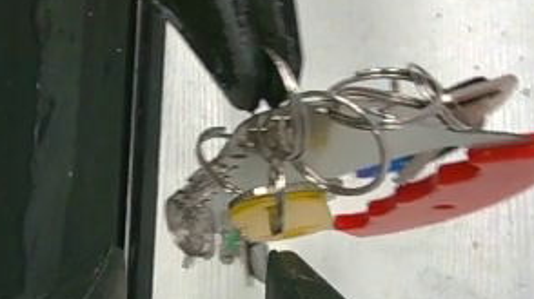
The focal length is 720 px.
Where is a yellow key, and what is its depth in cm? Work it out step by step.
Position in the image: (306, 203)
Opposite edges: (232, 219), (327, 206)
Apparent size = √((327 − 232)² + (219 − 206)²) = 96 px
True size ≈ 2.0 cm
Depth = focal length × true size / apparent size = 720 × 2.0 / 96 = 15.0 cm
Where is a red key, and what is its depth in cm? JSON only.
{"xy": [494, 173], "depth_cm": 15.4}
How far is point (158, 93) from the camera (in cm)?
47.2
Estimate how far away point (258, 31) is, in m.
0.135
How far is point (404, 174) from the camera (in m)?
0.150
